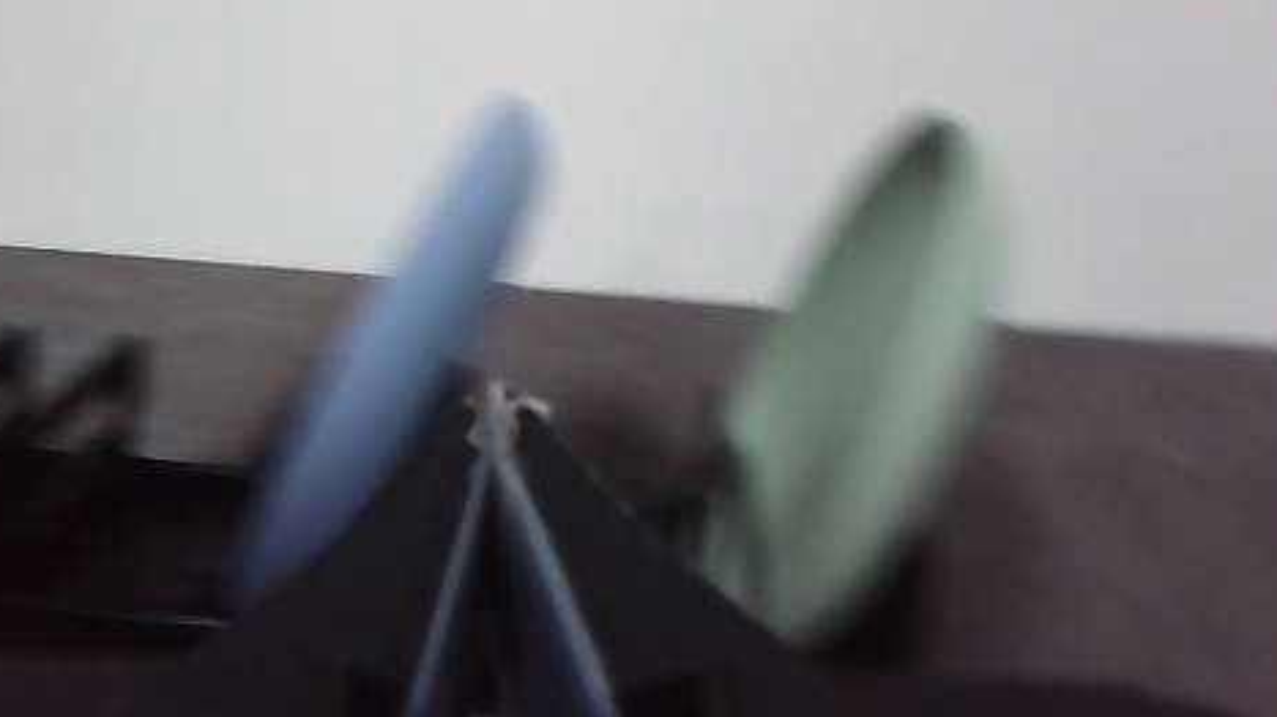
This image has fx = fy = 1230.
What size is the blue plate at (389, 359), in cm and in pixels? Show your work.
True span ≈ 18.0 cm
Opposite edges: (237, 604), (536, 126)
Span in pixels = √((536 − 237)² + (604 − 126)²) = 564 px
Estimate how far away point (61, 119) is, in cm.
82.2
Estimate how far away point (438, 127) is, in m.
0.791
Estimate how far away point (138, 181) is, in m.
0.828
